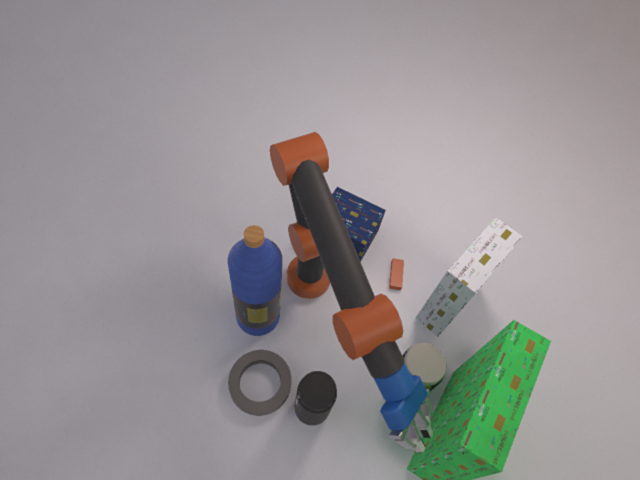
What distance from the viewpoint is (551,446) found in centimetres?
88.8

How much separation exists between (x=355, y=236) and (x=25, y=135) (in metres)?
0.833

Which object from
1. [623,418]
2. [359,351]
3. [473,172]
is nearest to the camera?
[359,351]

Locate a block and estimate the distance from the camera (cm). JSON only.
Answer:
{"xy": [396, 274], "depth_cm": 103.0}

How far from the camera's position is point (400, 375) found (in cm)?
68.5

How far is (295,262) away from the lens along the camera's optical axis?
3.281 feet

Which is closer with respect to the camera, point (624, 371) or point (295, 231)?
point (295, 231)

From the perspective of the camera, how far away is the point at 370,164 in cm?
120.3

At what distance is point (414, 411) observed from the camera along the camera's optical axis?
0.698m

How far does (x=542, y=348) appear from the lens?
0.687 meters

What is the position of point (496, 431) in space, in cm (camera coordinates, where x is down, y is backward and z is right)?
(24.8, -62.2, 22.8)

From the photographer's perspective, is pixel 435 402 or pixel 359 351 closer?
pixel 359 351

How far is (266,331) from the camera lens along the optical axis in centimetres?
93.8

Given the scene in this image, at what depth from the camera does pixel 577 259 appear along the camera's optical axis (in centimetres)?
111.0

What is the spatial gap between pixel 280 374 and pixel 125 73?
3.023 ft

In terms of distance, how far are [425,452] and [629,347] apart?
54.5 centimetres

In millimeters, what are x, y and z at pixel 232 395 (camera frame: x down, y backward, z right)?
(279, -861, -157)

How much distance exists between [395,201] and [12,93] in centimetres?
100.2
